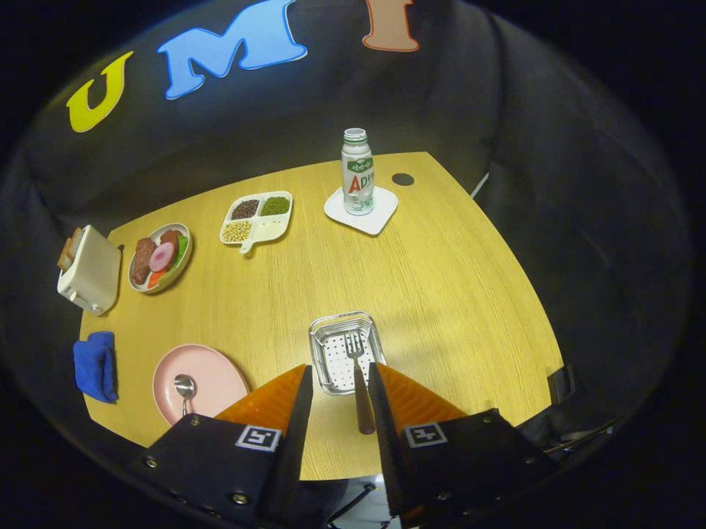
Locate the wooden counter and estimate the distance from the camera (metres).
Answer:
(453, 294), 0.374 metres

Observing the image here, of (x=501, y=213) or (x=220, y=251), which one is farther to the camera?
(x=501, y=213)

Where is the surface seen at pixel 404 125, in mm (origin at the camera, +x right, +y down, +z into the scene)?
(145, -439, 532)

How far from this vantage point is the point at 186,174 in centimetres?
49.8

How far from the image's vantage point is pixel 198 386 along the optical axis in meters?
0.275

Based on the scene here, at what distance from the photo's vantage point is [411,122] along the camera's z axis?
0.523m

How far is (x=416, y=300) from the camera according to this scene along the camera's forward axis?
1.218 ft

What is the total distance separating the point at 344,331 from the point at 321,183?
1.363ft

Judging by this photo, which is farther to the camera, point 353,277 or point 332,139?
point 332,139

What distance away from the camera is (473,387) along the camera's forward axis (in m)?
0.278

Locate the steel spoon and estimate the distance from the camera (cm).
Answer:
(184, 389), 26.3 cm

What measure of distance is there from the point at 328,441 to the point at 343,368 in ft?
0.447

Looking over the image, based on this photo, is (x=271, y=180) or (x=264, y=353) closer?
(x=264, y=353)

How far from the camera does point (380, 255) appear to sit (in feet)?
1.388

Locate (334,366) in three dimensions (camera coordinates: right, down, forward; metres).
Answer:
(-0.024, 0.163, 0.300)

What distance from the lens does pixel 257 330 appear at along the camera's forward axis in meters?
0.346

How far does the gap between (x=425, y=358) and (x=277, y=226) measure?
385 millimetres

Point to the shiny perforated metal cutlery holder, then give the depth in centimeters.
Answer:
(339,352), 31.2 centimeters

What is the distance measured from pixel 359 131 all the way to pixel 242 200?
1.122ft

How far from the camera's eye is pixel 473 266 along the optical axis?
40.3 centimetres

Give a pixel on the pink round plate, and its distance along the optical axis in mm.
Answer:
(210, 375), 288 mm
